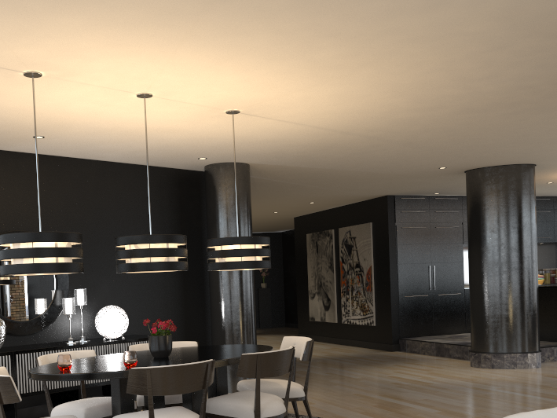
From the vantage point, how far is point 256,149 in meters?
7.64

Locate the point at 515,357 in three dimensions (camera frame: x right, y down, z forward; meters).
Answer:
(3.18, 2.00, 9.35)

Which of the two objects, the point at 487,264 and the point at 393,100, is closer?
the point at 393,100

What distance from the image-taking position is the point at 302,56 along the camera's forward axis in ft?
15.2

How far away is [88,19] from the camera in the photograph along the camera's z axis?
380cm

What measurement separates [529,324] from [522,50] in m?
5.58

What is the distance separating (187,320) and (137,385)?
4200 mm

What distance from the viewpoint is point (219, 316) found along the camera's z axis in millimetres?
8161

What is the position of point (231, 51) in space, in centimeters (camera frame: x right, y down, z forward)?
(-30, -96, 445)

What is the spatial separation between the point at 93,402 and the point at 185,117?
2.52 meters

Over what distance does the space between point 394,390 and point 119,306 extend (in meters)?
3.30

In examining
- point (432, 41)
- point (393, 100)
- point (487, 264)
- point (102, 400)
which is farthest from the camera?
point (487, 264)

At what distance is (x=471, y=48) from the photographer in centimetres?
469

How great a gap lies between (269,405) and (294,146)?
3353mm

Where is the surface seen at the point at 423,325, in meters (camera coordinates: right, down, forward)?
(2.59, 2.08, 12.37)

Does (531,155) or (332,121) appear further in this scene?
(531,155)

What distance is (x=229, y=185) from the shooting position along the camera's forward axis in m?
8.28

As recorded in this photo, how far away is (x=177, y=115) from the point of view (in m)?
5.95

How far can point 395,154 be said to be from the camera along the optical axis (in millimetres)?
8391

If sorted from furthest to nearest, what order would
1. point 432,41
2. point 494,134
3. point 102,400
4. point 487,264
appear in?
point 487,264 > point 494,134 > point 102,400 > point 432,41

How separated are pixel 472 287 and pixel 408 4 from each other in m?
6.58

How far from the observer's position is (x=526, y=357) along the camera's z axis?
9351mm
